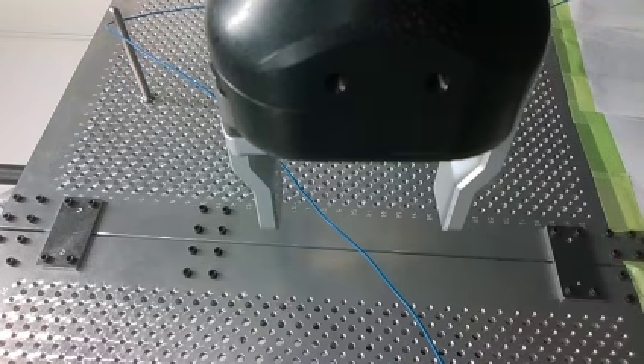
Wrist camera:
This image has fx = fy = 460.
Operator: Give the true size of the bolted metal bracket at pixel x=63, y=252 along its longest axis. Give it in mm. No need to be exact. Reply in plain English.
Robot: Somewhere around 96 millimeters.
